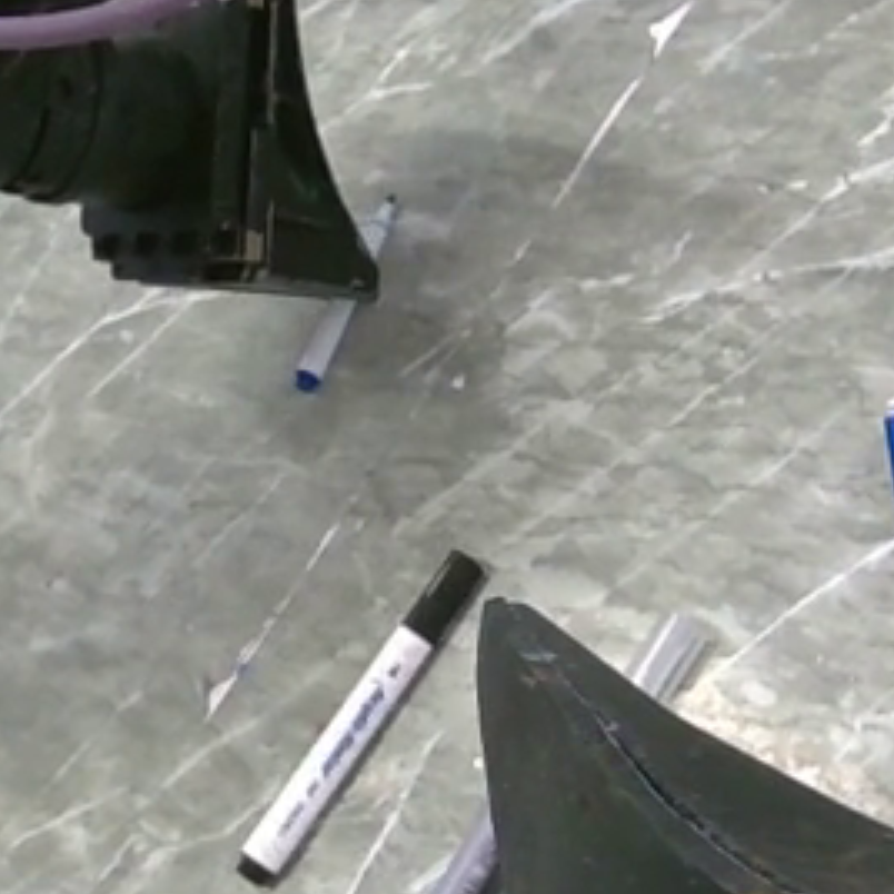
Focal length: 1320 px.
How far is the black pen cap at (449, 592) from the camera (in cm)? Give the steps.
Physical size ~ 2.9 cm
Opposite edges: (421, 634), (472, 560)
Size in the image = sqrt((472 - 421)**2 + (634 - 560)**2) = 90 px
Depth = focal length * physical size / size in the image = 1320 * 2.9 / 90 = 42.5 cm
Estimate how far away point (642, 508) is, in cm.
40.8
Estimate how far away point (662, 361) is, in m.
0.428
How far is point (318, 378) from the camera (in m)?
0.492
